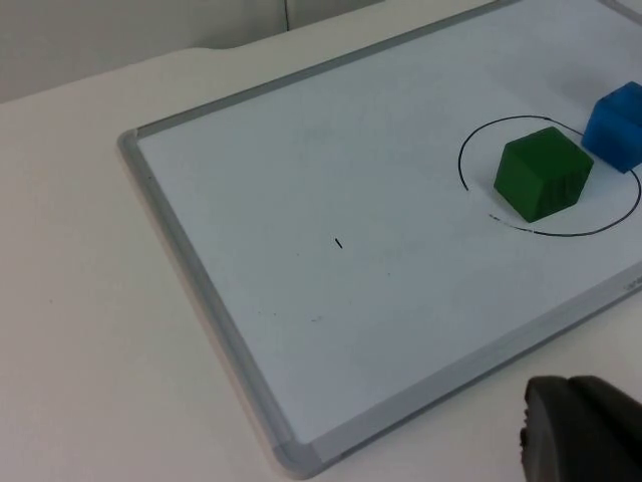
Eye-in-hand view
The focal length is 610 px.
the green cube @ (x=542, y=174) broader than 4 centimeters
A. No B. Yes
B.
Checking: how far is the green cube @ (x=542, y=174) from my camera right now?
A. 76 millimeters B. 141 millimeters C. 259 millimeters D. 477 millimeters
D.
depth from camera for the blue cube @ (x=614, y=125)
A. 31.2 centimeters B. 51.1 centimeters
B.
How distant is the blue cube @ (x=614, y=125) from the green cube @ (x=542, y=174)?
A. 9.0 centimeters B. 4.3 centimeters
A.
